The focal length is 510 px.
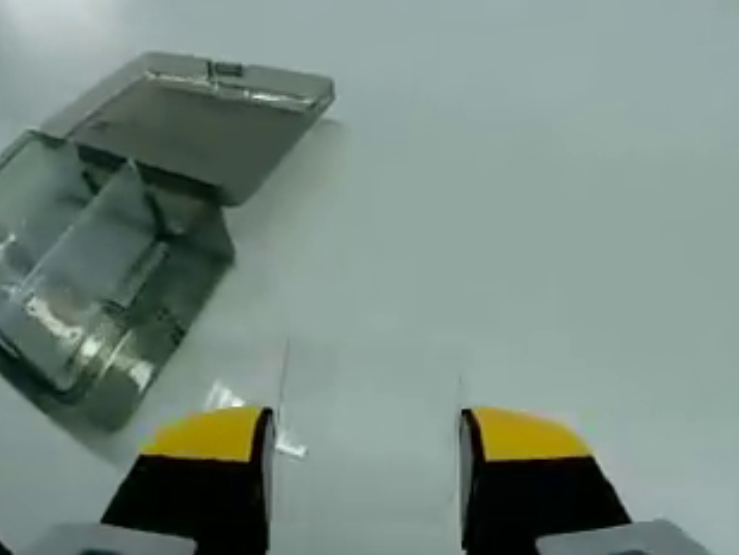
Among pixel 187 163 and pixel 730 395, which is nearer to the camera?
pixel 730 395

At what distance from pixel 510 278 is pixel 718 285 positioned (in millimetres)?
121

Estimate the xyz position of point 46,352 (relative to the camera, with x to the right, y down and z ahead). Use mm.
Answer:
(-126, 35, 170)

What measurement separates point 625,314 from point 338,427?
5.63 inches

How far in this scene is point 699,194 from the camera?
264 mm

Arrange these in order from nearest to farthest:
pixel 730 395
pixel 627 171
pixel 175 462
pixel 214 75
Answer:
pixel 175 462 < pixel 730 395 < pixel 627 171 < pixel 214 75

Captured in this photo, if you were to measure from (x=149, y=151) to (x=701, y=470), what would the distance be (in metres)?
0.332

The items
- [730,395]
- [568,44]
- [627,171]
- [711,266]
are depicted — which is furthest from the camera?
[568,44]

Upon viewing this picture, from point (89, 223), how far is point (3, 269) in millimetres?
72

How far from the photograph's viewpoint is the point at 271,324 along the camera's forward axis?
0.761 feet

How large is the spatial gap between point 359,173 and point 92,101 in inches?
7.74

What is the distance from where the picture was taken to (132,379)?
0.196 meters

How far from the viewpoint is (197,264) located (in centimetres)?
21.9

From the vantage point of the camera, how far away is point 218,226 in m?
0.227

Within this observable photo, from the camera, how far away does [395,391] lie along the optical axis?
0.211m

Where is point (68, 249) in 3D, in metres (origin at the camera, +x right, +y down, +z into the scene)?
(-0.137, -0.008, 0.201)

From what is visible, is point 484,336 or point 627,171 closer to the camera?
point 484,336

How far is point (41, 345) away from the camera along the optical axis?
0.564 feet

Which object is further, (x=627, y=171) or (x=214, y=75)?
(x=214, y=75)

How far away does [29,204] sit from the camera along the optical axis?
10.69 inches

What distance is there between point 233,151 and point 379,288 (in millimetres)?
114

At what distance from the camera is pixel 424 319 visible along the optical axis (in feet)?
0.755

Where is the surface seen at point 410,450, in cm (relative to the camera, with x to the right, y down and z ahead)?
(1.6, 7.0, 19.5)
